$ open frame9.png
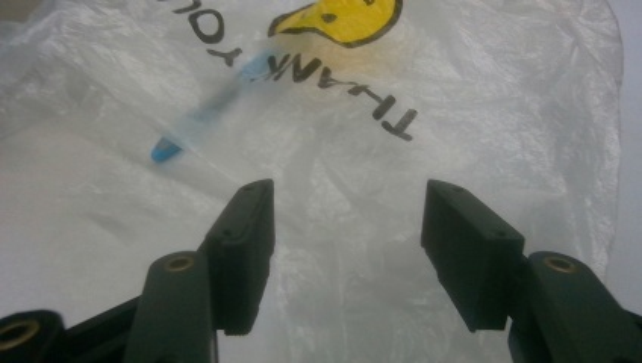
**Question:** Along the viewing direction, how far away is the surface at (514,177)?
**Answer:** approximately 18.9 cm

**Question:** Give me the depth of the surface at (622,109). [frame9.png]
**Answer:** approximately 21.8 cm

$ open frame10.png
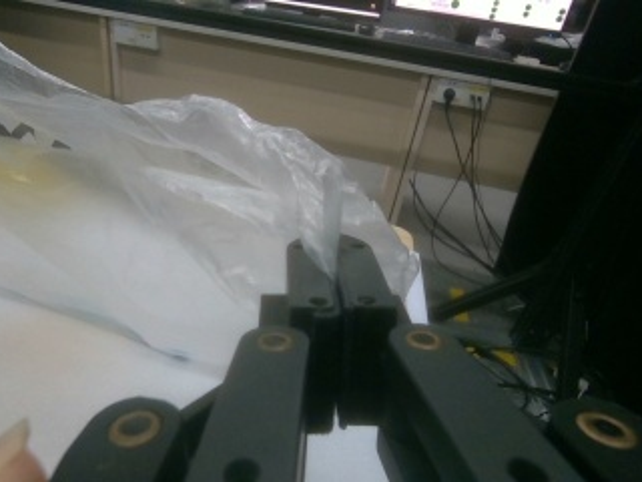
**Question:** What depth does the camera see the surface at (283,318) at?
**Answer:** approximately 8.5 cm

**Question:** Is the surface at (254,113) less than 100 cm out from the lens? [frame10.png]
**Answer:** no

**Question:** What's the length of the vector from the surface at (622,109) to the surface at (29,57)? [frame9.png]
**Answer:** approximately 46.7 cm

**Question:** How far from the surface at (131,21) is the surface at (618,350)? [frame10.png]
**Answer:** approximately 185.6 cm

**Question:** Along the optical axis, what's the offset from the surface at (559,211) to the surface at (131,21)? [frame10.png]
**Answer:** approximately 25.6 cm

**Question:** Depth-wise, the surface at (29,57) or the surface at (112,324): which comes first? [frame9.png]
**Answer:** the surface at (112,324)

